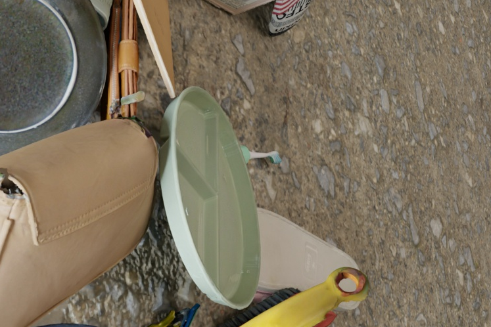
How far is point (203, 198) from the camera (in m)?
0.60
